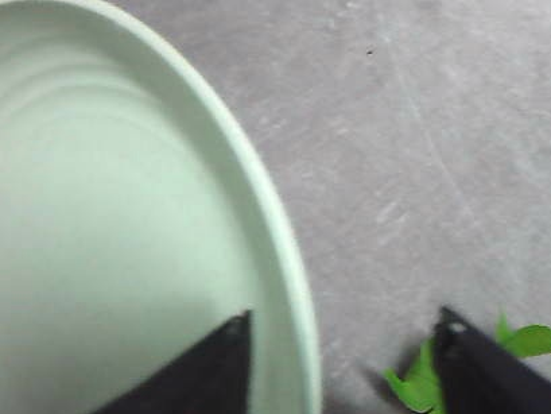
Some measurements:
Need depth of the plate near (78, 232) from the camera.
A) 18.3 centimetres
B) 10.7 centimetres
C) 54.3 centimetres
D) 31.6 centimetres

A)

farther from camera: the point at (280, 140) or the point at (0, 124)?
A) the point at (0, 124)
B) the point at (280, 140)

B)

Which is farther out, the point at (472, 395) or the point at (178, 233)?
A) the point at (178, 233)
B) the point at (472, 395)

A)

Length of the straight line joining the point at (472, 395) and the plate near (78, 232)?
A) 24.8 centimetres
B) 12.4 centimetres

B)

how far away is the point at (89, 378) from the camera in this shot
A) 11.1 centimetres
B) 32.9 centimetres
C) 19.1 centimetres

C)

camera to the point at (342, 401) distance pls
A) 27.6 centimetres
B) 60.0 centimetres

A)

Estimate the distance between the camera and the point at (368, 344).
A) 29.5 centimetres
B) 55.6 centimetres

A)

